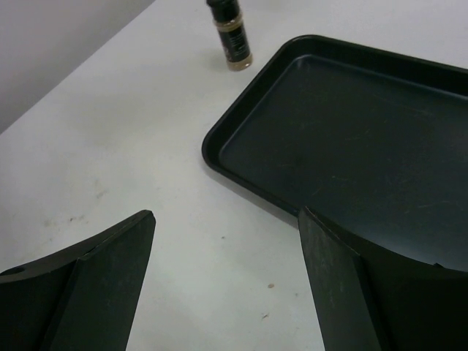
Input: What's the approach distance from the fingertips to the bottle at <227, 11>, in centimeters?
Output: 30.4 cm
